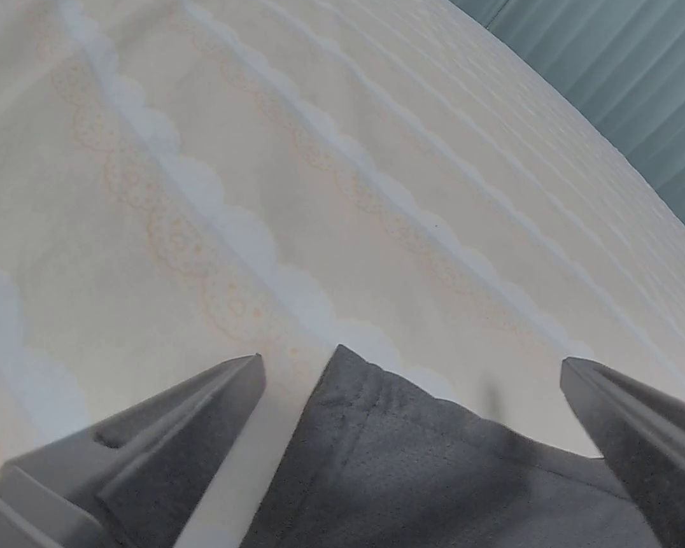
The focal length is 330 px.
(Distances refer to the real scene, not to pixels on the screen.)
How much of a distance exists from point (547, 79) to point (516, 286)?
1.294m

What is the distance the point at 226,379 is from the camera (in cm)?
8.3

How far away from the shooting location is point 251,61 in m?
0.162

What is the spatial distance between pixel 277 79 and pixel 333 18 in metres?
0.149

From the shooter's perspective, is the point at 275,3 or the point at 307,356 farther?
the point at 275,3

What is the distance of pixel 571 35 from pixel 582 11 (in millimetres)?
101

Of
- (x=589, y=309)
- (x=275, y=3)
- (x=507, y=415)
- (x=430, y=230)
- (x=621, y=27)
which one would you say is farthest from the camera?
(x=621, y=27)

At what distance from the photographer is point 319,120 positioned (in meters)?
0.162

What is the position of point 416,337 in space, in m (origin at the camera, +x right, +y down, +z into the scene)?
(0.027, 0.024, 0.123)

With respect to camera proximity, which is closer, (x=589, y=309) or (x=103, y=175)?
(x=103, y=175)

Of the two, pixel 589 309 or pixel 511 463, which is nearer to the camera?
pixel 511 463

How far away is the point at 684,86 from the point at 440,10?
1.048 metres

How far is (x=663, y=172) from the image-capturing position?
0.890 m

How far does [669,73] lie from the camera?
67.2 cm

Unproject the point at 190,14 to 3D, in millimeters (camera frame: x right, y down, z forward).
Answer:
(-103, -151, 158)

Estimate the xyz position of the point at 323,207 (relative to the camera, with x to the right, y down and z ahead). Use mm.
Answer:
(-8, -27, 136)

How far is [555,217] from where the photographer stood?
23.2 cm

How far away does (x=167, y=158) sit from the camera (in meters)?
0.114

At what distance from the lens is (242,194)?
0.400 feet

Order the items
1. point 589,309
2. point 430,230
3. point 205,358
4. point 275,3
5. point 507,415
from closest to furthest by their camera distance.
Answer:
point 205,358
point 507,415
point 430,230
point 589,309
point 275,3

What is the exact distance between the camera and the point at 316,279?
0.119 meters

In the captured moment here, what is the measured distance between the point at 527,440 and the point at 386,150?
15.6 centimetres

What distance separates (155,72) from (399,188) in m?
0.132
